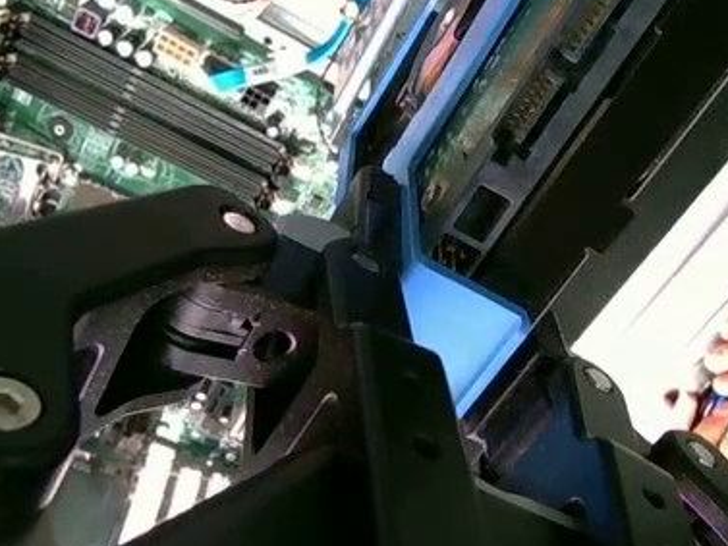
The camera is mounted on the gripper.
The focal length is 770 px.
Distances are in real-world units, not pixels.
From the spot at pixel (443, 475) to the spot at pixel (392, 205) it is 0.078 m.
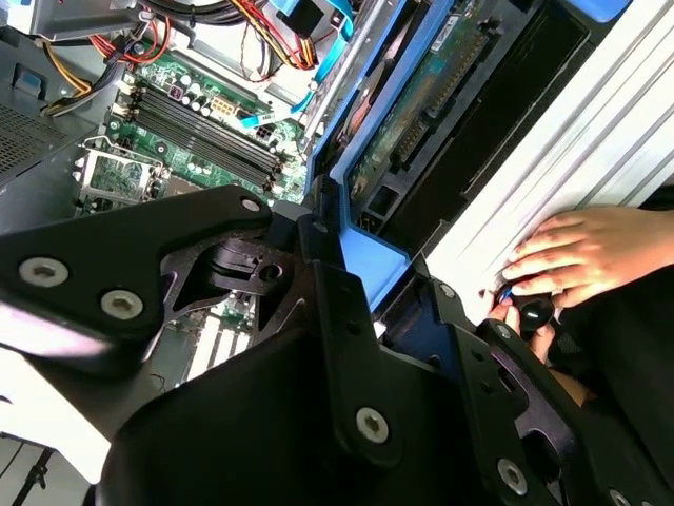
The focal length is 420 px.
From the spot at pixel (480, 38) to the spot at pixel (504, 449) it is 0.104 m.
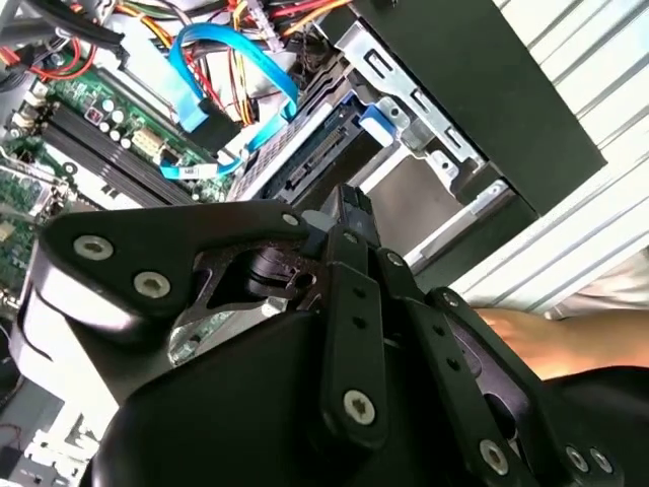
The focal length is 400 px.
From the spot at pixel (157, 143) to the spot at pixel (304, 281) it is 0.249 m.
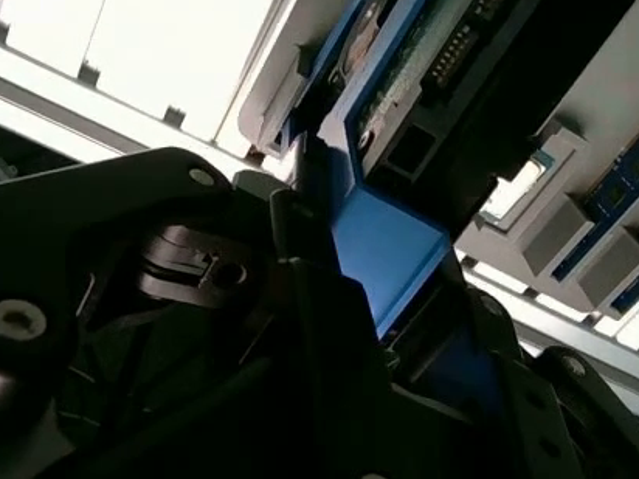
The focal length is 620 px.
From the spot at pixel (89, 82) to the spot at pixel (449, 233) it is 0.201 m.
